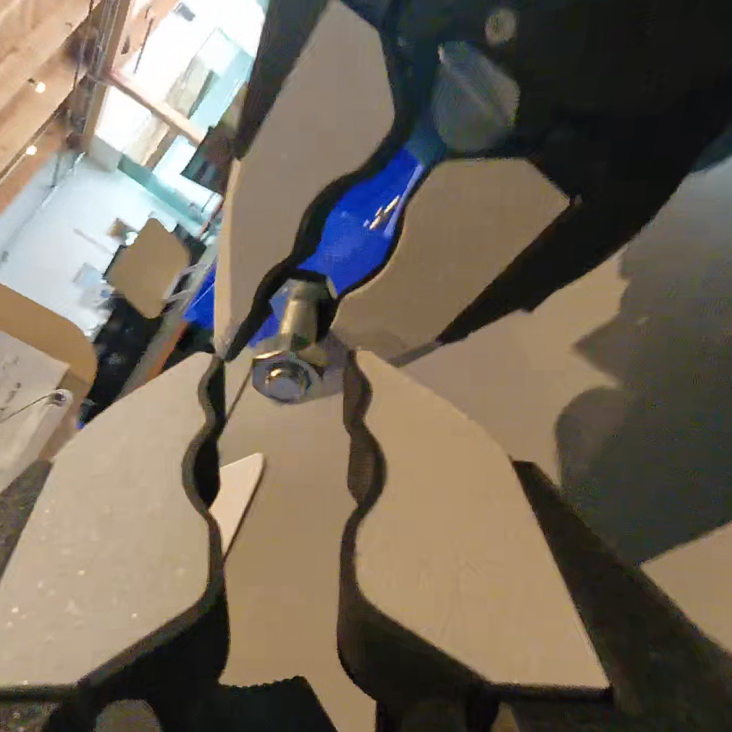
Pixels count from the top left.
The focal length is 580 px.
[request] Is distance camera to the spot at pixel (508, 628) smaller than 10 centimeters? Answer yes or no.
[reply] yes
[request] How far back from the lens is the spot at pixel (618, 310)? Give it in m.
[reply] It's roughly 0.229 meters from the lens.
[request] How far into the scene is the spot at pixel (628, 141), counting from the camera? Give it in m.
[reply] 0.125 meters, roughly.
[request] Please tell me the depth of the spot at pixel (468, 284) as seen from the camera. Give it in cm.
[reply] 13.9 centimeters or so.
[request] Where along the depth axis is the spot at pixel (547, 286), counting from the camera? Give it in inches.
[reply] Close to 5.3 inches.
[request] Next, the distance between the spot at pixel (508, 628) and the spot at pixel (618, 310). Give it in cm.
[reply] Best guess: 18.3 centimeters.
